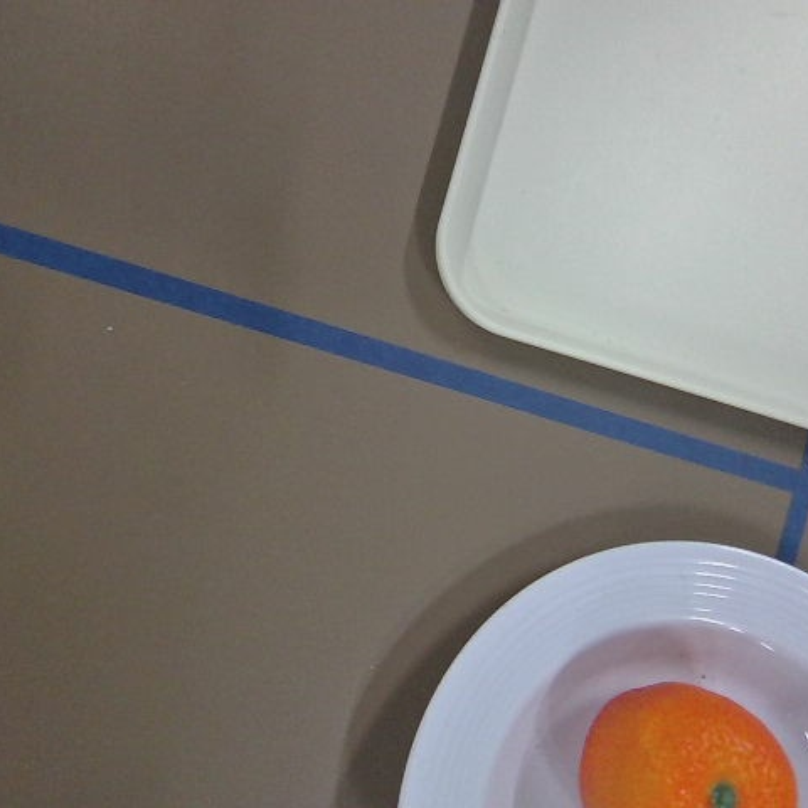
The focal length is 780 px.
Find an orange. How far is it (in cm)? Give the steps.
Location: (670, 744)
Edges: (584, 744), (778, 744)
Size in pixels = 778 - 584 = 194 px
True size: about 6.7 cm
Distance = focal length * true size / size in pixels = 780 * 6.7 / 194 = 26.9 cm
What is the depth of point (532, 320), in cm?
30.2
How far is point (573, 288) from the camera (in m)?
0.305
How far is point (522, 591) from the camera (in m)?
0.284
